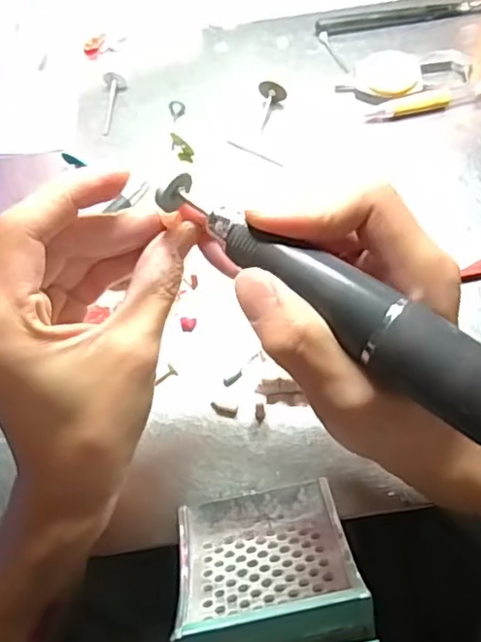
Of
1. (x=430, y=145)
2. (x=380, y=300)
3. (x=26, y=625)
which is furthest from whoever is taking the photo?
(x=430, y=145)

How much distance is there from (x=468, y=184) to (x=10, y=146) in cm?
29.8

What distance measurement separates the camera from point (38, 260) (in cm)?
21.0

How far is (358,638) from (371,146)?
290mm

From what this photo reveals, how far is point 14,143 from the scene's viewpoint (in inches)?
16.52

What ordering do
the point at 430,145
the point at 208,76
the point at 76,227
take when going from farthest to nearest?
the point at 208,76 > the point at 430,145 > the point at 76,227

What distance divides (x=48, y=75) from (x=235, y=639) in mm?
399

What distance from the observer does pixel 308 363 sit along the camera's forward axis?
0.630ft

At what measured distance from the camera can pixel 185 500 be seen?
0.304 metres

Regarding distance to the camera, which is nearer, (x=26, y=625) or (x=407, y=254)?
(x=407, y=254)

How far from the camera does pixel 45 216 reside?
209 millimetres

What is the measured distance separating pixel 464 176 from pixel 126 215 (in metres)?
0.239

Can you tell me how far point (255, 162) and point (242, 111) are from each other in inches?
1.79

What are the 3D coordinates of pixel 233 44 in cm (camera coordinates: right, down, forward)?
(-0.4, -20.0, 45.3)

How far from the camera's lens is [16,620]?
0.249m

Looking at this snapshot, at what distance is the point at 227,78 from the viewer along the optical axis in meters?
0.433

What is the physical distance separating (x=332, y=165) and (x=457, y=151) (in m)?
0.080

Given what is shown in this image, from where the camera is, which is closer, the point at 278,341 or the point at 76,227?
the point at 278,341

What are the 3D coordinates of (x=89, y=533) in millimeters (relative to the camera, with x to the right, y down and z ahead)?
(-59, 85, 242)

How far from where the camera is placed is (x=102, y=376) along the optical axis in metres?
0.222

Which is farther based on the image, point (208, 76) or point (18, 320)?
point (208, 76)

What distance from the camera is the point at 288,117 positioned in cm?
41.3

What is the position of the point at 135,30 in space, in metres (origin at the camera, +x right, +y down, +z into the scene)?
(-0.077, -0.214, 0.467)
